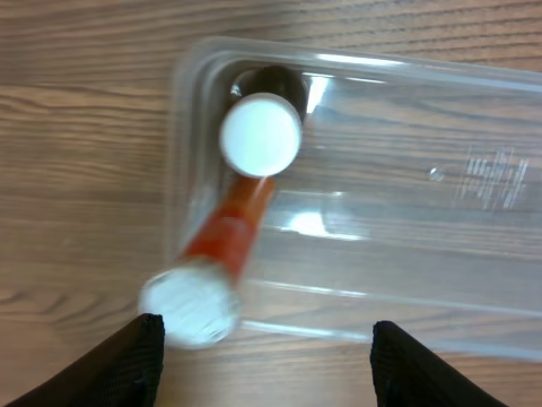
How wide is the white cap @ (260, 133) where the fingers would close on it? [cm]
2.9 centimetres
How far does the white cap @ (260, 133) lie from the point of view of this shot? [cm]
13.2 centimetres
